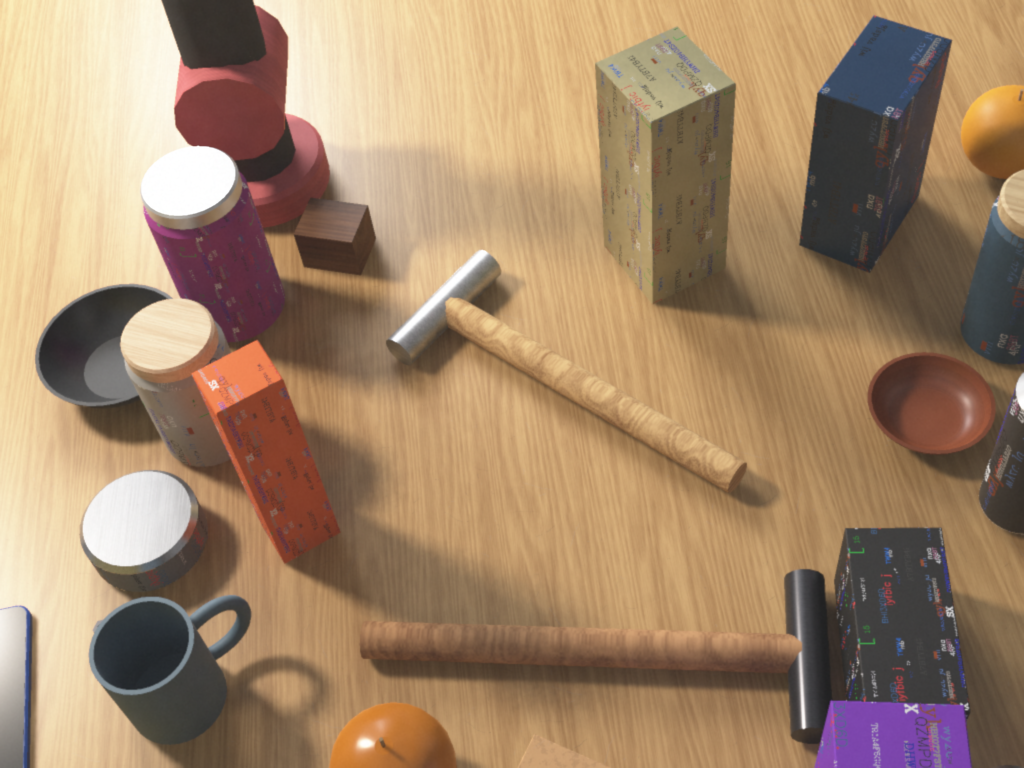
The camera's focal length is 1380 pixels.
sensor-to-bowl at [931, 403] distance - 100.7 cm.
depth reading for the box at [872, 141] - 98.5 cm.
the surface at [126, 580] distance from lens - 95.9 cm.
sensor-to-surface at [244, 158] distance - 111.9 cm.
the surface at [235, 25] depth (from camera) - 103.8 cm.
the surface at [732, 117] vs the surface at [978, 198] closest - The surface at [732, 117].
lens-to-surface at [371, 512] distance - 99.9 cm.
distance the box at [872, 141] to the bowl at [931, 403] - 19.5 cm.
